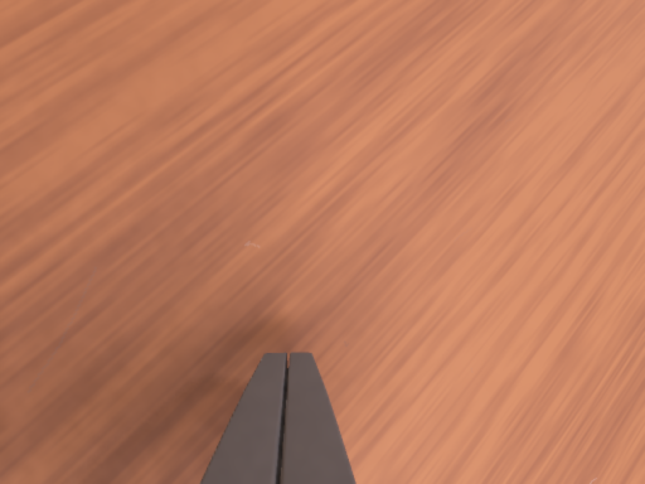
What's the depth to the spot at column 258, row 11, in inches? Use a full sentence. In this image, the depth of the spot at column 258, row 11 is roughly 5.8in.
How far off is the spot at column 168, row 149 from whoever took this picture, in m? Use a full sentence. The spot at column 168, row 149 is at a depth of 0.135m.
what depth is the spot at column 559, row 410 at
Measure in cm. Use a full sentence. Seen from the camera, the spot at column 559, row 410 lies at a depth of 19.1cm.
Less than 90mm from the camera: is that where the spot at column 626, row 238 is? No
